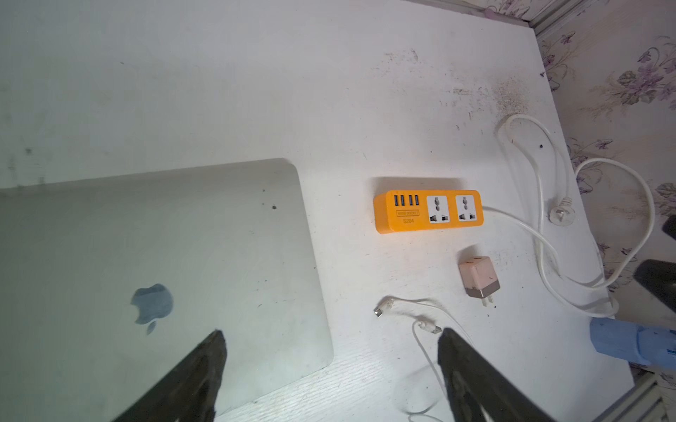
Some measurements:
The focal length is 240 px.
the depth at the orange power strip?
(A) 19.8 centimeters (B) 29.5 centimeters

B

Edge to edge, how wide is the orange power strip?
(A) 4.8 centimeters (B) 3.0 centimeters (C) 1.9 centimeters

A

